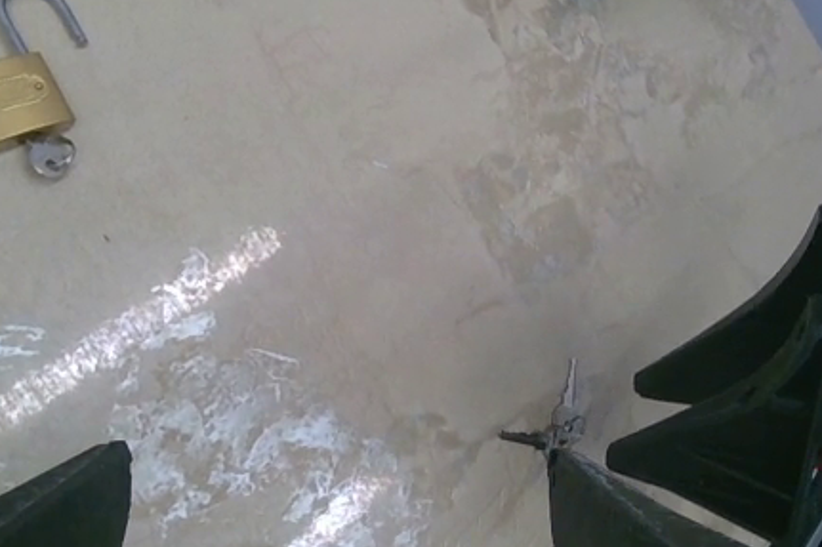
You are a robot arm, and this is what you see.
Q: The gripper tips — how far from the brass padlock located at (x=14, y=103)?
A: 228 mm.
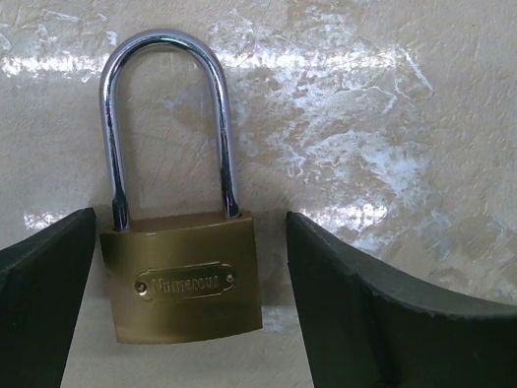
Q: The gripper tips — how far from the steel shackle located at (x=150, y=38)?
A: 70 mm.
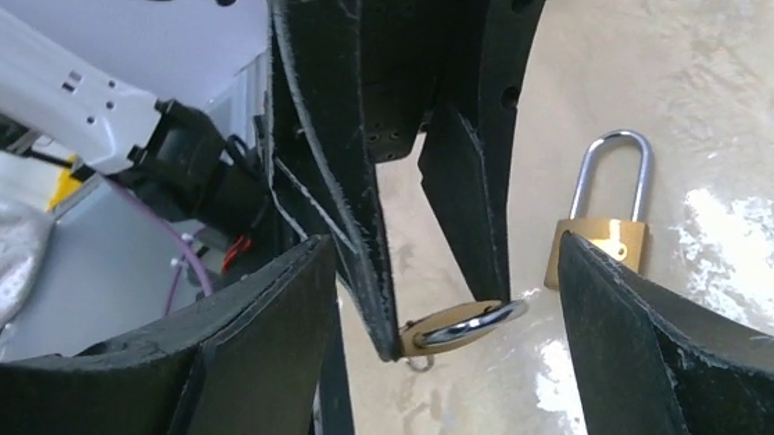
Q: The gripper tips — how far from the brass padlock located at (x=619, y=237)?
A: 200 mm.
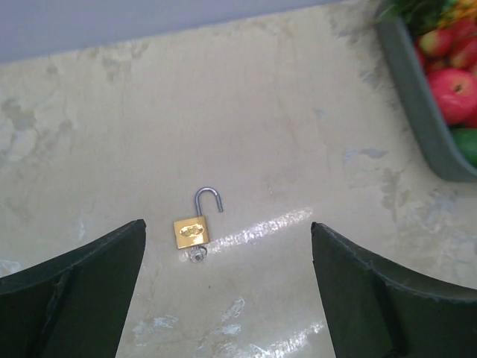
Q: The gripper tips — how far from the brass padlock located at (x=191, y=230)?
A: 187 mm.
